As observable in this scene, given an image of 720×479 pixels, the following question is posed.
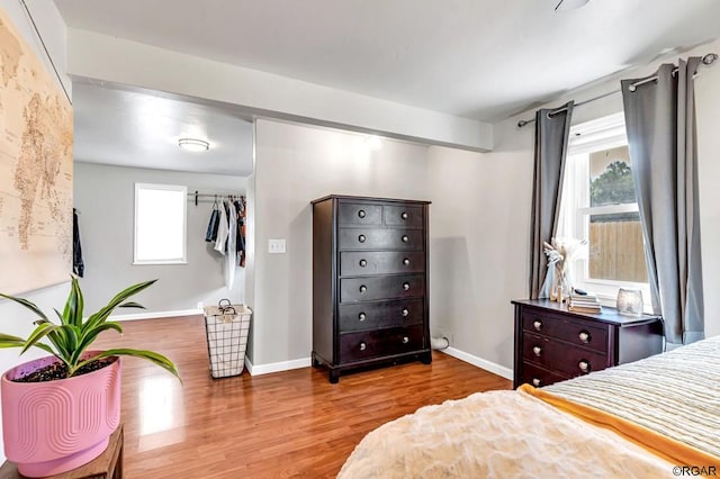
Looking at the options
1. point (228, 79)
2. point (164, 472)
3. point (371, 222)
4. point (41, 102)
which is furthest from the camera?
point (371, 222)

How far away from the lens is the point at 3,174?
42.8 inches

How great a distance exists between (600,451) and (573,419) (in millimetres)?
131

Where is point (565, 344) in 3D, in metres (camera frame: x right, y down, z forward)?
(1.24, 0.64, 2.13)

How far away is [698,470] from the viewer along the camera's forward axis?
619mm

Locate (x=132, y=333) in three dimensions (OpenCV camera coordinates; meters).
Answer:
(-2.81, 1.16, 4.34)

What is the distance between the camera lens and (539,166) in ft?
8.63

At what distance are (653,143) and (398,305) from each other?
208cm

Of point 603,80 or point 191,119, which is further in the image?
point 191,119

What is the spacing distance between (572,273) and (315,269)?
208 centimetres

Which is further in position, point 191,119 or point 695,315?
point 191,119

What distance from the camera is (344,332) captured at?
289cm

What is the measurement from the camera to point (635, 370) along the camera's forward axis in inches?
42.3

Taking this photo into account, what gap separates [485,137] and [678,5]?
1.61 metres

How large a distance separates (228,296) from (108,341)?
5.92ft

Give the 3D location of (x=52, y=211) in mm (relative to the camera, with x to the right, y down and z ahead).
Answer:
(-1310, -117, 1496)

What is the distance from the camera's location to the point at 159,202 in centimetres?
531

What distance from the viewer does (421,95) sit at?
2611mm

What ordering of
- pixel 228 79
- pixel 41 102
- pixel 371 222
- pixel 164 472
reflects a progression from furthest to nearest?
1. pixel 371 222
2. pixel 228 79
3. pixel 164 472
4. pixel 41 102

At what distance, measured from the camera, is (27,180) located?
1256 mm

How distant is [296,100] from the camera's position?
2377mm

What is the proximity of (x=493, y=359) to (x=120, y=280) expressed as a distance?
500cm
